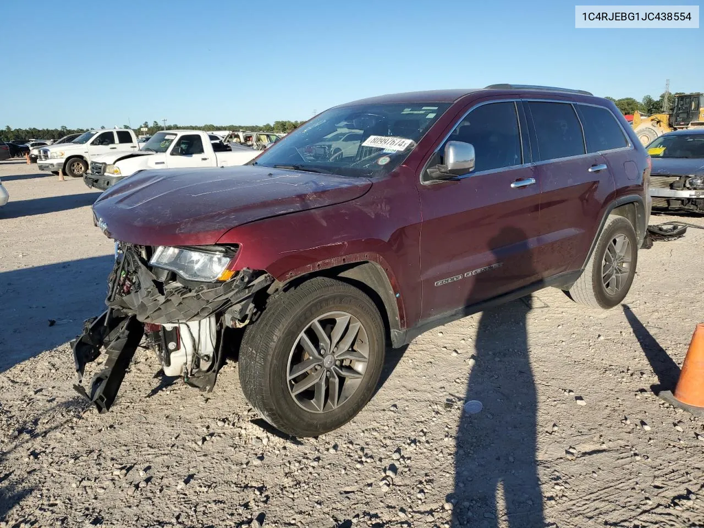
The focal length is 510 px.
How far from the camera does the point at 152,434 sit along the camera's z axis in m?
3.11

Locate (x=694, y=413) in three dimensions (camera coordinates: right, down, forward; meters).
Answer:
(2.18, 0.95, 3.27)

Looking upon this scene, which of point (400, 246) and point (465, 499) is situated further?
point (400, 246)

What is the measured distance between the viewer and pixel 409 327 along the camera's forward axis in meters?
3.35

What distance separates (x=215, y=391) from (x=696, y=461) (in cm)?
296

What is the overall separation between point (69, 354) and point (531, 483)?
3532 mm

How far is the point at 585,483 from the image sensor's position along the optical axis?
2.67 meters

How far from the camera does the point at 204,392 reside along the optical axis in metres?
3.48

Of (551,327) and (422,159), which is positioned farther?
(551,327)

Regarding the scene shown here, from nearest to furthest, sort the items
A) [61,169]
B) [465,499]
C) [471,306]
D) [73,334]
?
[465,499] → [471,306] → [73,334] → [61,169]

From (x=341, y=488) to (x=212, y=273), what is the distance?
4.24 ft

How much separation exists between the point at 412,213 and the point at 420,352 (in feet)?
4.83

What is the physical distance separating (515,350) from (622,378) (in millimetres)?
798

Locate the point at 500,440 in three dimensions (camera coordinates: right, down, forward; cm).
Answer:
(87, 104, 301)

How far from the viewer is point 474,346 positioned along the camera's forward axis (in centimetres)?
429

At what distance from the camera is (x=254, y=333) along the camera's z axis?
2.74 metres

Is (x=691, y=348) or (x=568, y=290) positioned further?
(x=568, y=290)

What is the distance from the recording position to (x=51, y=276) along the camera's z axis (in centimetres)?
619

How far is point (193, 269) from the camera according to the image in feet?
8.77

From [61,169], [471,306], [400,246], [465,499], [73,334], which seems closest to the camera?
[465,499]

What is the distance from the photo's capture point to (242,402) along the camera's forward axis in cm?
346

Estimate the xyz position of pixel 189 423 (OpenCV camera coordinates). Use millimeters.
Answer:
(-1023, 1006, 3229)

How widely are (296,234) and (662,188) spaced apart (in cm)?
929
